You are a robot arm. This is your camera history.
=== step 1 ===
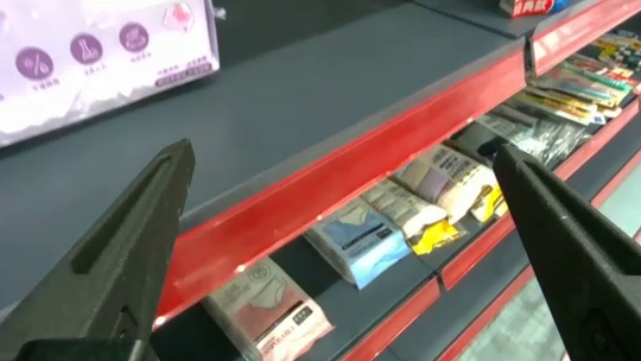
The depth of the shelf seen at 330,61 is 14.1 inches.
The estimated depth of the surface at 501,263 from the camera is 45.3 inches.
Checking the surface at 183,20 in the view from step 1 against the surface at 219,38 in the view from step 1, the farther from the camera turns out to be the surface at 219,38 in the view from step 1.
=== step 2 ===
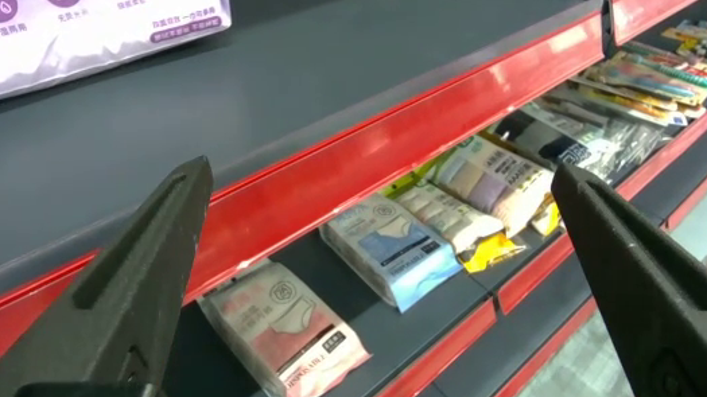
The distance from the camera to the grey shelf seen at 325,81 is 10.4 inches.
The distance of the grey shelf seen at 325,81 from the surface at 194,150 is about 3.6 inches.
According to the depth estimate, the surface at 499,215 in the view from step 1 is 30.2 inches from the camera.
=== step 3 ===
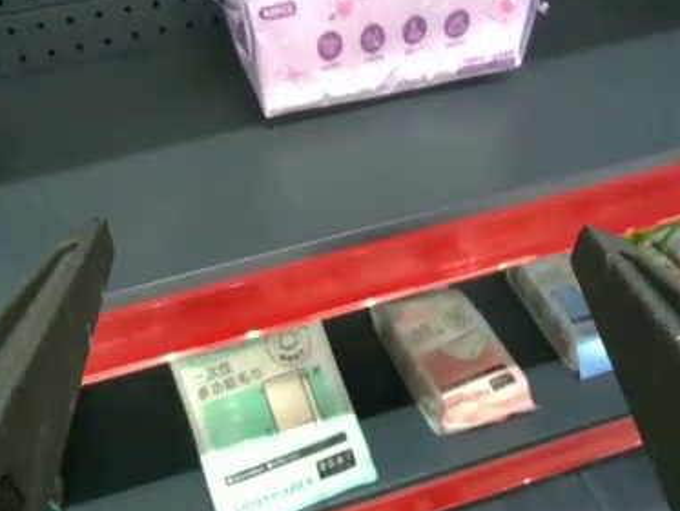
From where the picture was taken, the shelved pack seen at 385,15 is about 16.4 inches away.
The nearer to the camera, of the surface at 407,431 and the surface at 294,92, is the surface at 294,92.
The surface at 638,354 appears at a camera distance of 4.2 inches.
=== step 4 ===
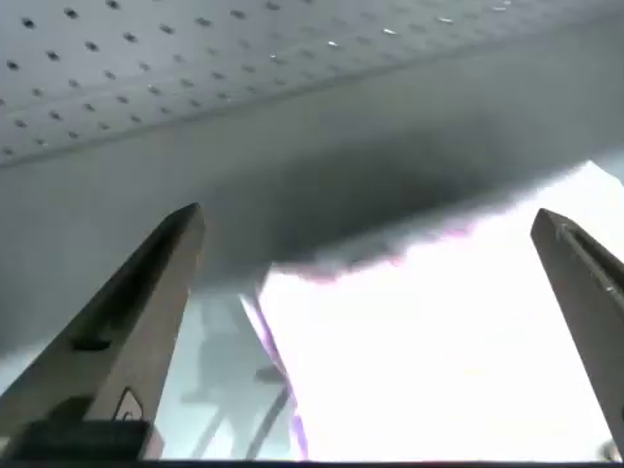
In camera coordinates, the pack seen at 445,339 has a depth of 8.0 inches.
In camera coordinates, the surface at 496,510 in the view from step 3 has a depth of 41.4 inches.
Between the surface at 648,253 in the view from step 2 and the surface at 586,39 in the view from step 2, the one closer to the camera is the surface at 648,253 in the view from step 2.
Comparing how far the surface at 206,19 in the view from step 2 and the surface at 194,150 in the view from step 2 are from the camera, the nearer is the surface at 194,150 in the view from step 2.
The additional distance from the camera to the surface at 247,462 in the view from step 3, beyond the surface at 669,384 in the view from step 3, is 21.7 inches.
